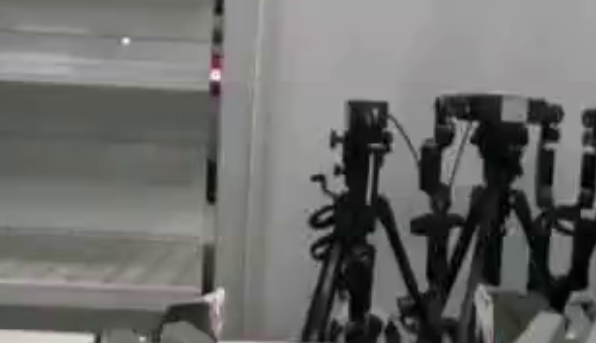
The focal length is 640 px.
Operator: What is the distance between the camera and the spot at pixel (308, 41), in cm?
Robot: Looks like 158.2 cm.
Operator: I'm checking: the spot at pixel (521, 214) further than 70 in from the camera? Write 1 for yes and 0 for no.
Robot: 0
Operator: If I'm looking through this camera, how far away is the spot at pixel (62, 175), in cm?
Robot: 143.1 cm from the camera.
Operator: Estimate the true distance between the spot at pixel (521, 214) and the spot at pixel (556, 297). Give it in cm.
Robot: They're about 21.0 cm apart.
